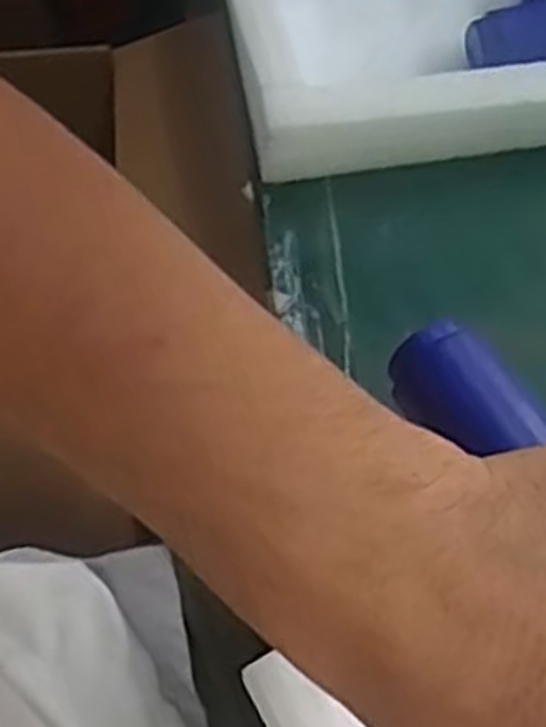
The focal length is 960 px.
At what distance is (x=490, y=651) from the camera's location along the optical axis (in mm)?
194

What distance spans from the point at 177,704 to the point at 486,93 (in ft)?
1.031

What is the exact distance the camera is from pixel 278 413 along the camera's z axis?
20.8 cm

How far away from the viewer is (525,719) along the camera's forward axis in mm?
189

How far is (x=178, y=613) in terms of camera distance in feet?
1.705

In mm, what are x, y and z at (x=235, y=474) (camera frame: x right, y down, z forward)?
(-8, 23, 202)

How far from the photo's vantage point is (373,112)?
0.417 m

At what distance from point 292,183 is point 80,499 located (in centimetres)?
24.3

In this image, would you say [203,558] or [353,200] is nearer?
[203,558]

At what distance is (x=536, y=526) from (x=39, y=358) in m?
0.115

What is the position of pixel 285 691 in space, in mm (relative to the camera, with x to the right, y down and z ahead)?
(4, 109, 322)

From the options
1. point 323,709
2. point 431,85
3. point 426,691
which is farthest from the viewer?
point 431,85

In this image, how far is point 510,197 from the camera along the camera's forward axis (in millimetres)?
456

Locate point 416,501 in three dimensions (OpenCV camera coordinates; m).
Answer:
(0.031, 0.029, 0.204)

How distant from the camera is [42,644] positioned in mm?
460

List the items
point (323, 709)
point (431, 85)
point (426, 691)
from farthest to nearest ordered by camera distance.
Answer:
point (431, 85)
point (323, 709)
point (426, 691)

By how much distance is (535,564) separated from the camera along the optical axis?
200 millimetres

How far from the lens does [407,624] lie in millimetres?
197

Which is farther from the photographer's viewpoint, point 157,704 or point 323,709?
point 157,704

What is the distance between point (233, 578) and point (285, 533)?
0.054 feet

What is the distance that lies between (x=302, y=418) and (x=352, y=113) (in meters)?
0.242

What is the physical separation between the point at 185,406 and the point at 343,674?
65 millimetres
